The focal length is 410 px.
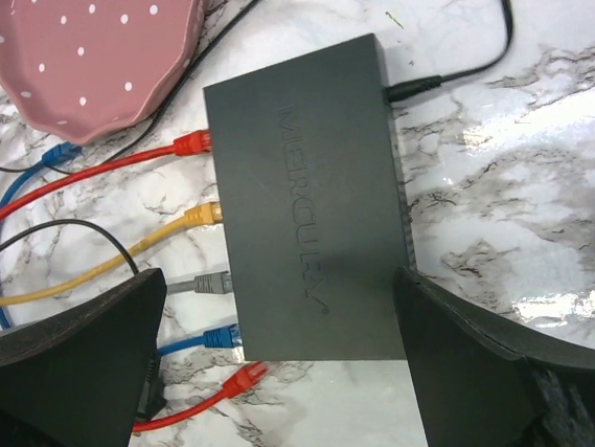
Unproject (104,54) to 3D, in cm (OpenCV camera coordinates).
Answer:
(-13.4, -11.7, 28.1)

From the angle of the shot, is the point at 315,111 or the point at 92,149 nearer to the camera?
the point at 315,111

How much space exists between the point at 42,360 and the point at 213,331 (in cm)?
18.8

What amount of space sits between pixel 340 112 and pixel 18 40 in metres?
0.27

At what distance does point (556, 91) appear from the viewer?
7.43 inches

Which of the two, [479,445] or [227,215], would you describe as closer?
[479,445]

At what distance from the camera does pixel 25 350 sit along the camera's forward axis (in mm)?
79

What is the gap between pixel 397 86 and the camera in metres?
0.21

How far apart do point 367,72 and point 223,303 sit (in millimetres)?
164

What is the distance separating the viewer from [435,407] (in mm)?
108

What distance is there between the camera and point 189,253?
27.4cm

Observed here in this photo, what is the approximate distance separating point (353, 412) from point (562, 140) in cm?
17.9

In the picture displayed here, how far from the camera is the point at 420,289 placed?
12.0 centimetres

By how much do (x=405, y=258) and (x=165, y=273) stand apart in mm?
168

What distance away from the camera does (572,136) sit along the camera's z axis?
18.7 cm

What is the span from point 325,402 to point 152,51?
9.66 inches

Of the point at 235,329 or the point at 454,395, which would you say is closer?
the point at 454,395

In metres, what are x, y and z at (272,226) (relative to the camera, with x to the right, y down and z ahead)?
(-0.013, 0.002, 0.220)

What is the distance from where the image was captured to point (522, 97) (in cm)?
19.4

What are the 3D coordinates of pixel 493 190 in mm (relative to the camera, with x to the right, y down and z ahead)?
(96, -16, 201)

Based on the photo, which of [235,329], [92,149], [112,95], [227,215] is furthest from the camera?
[92,149]

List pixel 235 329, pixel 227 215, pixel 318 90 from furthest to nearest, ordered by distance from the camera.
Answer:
pixel 235 329 > pixel 227 215 > pixel 318 90

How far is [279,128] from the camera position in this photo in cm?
21.3
